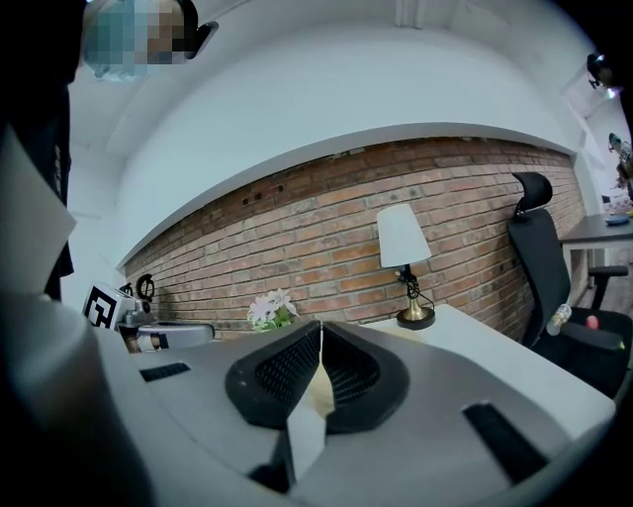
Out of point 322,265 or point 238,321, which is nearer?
point 322,265

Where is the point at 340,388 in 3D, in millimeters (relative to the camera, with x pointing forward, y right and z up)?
(72, 13, -85)

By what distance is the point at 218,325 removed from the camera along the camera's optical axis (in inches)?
27.38

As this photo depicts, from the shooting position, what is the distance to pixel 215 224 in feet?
2.350

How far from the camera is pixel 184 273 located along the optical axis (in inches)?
30.14

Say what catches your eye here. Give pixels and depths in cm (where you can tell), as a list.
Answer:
- red brick wall (325, 238): 59.1 cm
- black office chair (539, 258)

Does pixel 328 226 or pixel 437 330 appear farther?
pixel 328 226

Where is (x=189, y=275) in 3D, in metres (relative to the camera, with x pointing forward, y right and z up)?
(0.753, -0.810, -0.163)

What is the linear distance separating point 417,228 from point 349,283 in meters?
0.313

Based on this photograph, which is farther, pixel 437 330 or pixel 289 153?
pixel 289 153

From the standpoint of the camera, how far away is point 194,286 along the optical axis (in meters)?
0.741

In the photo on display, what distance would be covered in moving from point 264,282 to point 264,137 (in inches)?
24.47

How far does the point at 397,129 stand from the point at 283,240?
0.637 m

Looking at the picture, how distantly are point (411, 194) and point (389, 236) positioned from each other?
26.7 centimetres

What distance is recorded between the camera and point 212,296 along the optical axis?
70.6 cm

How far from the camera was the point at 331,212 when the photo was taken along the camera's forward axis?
59.0 cm

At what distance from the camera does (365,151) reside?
1.865 feet

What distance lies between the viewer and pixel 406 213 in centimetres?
40.1
